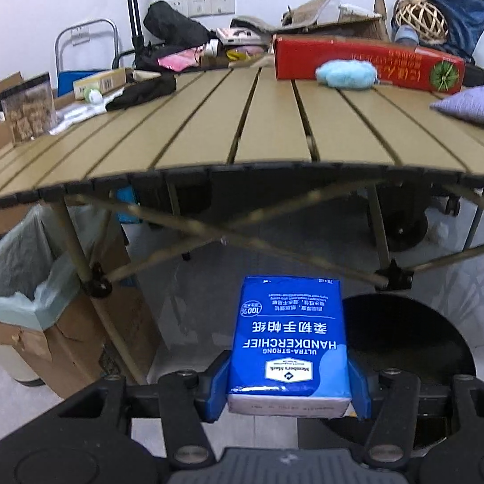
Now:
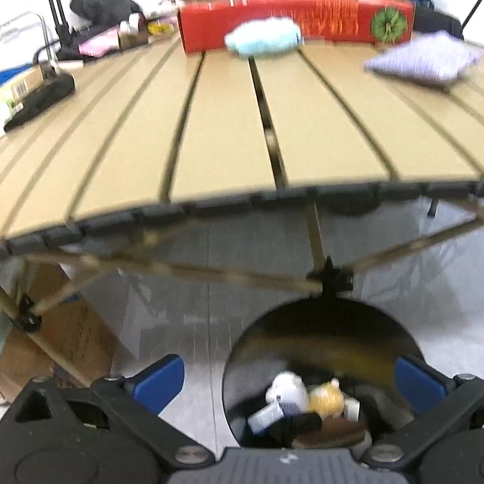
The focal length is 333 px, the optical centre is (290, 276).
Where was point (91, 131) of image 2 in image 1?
[218, 116]
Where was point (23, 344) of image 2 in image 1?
[84, 311]
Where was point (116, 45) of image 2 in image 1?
[194, 64]
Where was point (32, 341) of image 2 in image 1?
[94, 310]
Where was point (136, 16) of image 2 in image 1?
[215, 41]
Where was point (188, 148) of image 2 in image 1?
[320, 136]
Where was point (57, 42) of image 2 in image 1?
[132, 52]
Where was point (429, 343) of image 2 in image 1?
hidden
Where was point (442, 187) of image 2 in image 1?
out of view
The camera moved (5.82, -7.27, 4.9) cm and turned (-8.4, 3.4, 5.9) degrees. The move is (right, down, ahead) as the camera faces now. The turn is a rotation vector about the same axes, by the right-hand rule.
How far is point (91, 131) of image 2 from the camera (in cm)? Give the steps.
In image 1: (218, 116)
Lens distortion: too large to triangulate
Estimated depth ≈ 22.3 cm
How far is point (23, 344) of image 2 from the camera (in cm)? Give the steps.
In image 1: (84, 311)
Lens distortion: too large to triangulate
Estimated depth ≈ 34.5 cm
